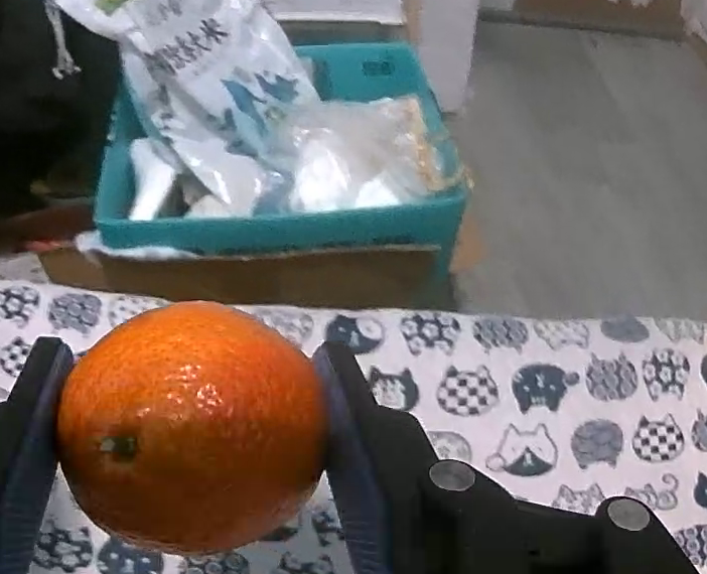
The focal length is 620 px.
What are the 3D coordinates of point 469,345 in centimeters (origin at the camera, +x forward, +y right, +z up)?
(42.6, 8.2, -4.1)

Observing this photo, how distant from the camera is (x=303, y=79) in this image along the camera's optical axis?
672 millimetres

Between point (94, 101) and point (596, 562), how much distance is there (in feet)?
2.217

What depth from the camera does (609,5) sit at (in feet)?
5.005

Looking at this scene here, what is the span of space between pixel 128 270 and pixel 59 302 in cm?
14.9

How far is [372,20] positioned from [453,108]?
558 millimetres

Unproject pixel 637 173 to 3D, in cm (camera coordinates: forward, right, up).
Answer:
(117.7, 59.7, 20.5)

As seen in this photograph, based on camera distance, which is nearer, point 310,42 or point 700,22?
point 310,42

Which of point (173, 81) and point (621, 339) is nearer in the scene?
point (621, 339)

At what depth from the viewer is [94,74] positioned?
1.945 ft

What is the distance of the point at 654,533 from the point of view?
0.250 feet

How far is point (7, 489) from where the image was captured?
7.0cm

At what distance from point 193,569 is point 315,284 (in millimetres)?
324

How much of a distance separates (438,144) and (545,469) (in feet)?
1.098

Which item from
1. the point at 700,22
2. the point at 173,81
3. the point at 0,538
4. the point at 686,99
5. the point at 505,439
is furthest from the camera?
the point at 700,22

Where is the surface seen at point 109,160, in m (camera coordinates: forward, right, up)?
(0.572, -0.240, 0.124)

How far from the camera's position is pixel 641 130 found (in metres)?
1.278

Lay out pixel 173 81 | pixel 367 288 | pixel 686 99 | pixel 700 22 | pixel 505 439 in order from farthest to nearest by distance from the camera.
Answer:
pixel 700 22 > pixel 686 99 > pixel 367 288 > pixel 173 81 > pixel 505 439

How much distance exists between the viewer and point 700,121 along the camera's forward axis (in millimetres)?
1318

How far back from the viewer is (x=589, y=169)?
1.180 meters

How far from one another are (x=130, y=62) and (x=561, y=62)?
1232 millimetres

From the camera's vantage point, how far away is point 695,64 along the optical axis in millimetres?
1500

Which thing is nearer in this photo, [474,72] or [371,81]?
[371,81]
